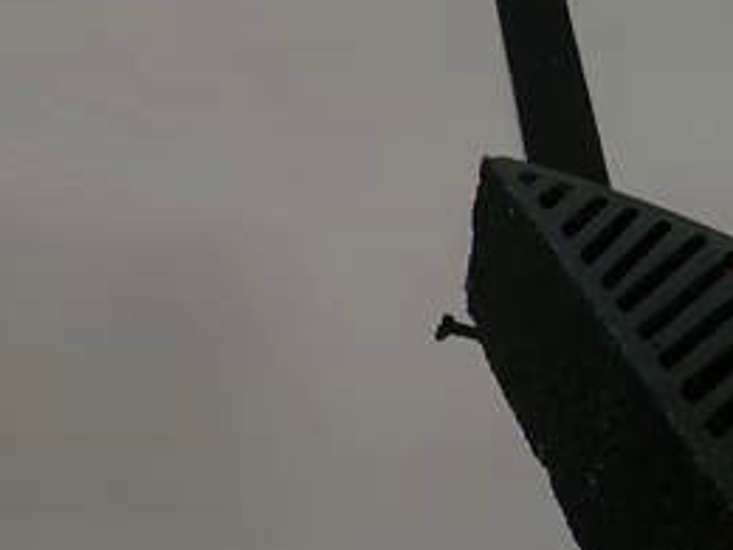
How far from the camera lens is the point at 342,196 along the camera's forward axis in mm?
340

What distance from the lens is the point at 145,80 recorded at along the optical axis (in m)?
0.355

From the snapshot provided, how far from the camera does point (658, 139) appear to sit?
367 millimetres

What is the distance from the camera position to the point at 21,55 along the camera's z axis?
0.355m

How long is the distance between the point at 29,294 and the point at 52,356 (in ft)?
0.071

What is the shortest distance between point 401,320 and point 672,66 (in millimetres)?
141

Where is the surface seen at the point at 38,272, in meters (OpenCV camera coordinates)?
(-0.094, -0.001, 0.310)

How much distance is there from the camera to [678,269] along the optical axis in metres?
0.100

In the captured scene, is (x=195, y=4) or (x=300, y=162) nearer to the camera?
(x=300, y=162)

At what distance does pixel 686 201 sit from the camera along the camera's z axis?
1.166ft

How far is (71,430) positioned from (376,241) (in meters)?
0.105

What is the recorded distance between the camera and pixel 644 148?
0.365 m

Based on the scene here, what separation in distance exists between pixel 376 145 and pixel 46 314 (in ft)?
0.382

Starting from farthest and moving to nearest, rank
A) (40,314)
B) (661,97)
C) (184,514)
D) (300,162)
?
(661,97)
(300,162)
(40,314)
(184,514)

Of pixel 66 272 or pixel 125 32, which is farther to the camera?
pixel 125 32

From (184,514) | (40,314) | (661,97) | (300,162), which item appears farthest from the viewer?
(661,97)

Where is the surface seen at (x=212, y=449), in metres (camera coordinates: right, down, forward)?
(-0.040, 0.045, 0.288)

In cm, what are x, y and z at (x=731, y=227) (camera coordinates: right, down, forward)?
(10.7, -1.5, 35.3)

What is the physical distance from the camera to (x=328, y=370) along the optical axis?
0.306 metres

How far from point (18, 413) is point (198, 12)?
15.9 cm

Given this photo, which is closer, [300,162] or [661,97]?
[300,162]

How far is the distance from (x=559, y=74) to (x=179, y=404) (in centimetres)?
17.3

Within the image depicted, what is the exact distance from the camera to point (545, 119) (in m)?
0.366
